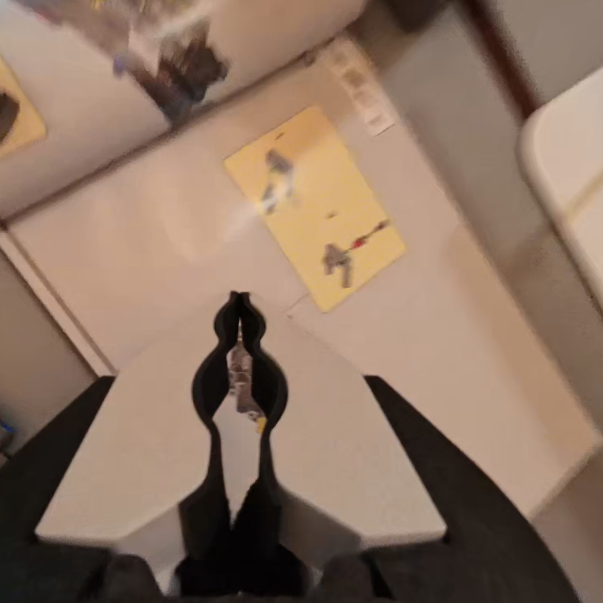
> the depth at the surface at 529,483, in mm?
Around 235 mm
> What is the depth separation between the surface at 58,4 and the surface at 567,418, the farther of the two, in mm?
Around 99 mm
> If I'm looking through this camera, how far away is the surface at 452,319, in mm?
Around 231 mm
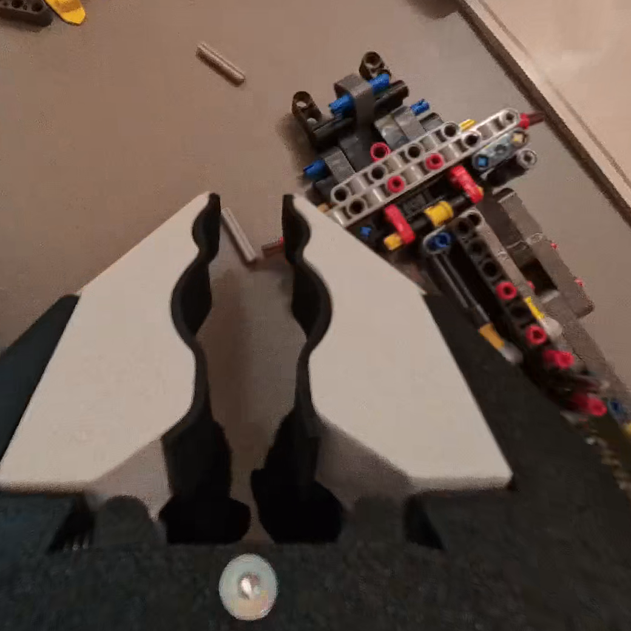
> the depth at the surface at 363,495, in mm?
Around 74 mm
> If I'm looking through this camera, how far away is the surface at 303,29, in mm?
Around 194 mm
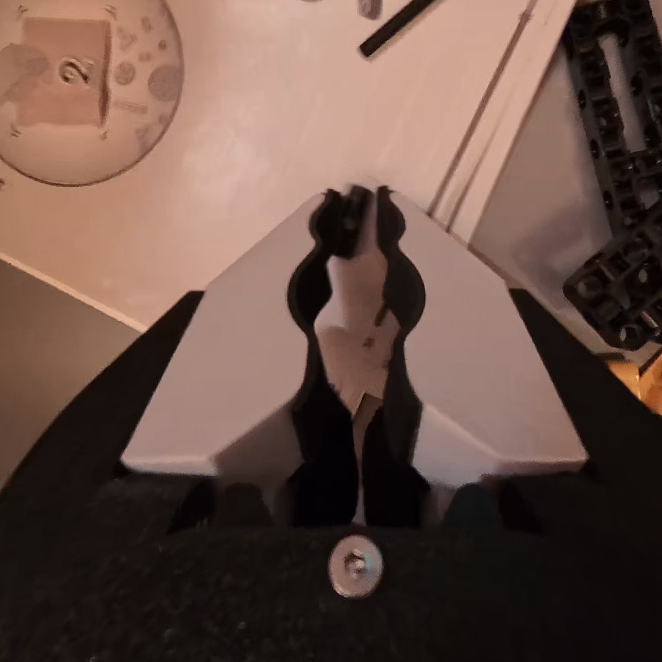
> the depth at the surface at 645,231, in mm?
Around 114 mm
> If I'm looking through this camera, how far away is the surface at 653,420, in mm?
Around 70 mm
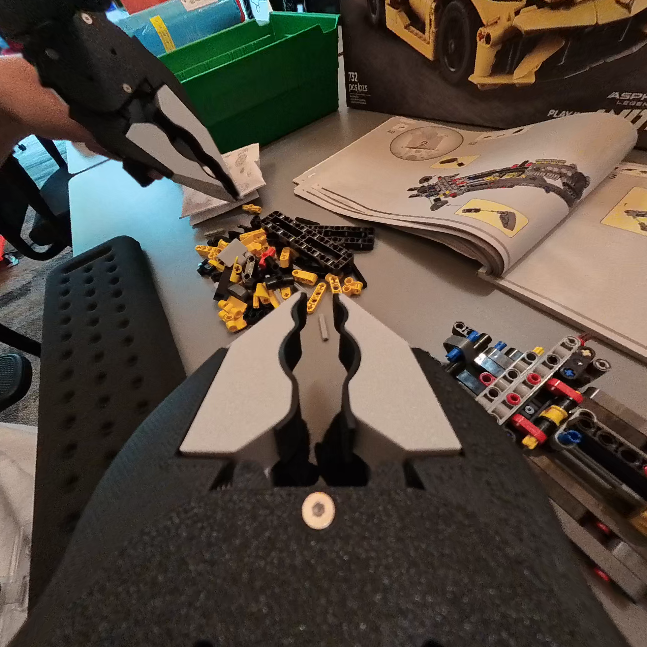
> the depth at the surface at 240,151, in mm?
Around 345 mm
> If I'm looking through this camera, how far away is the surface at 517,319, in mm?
Around 189 mm
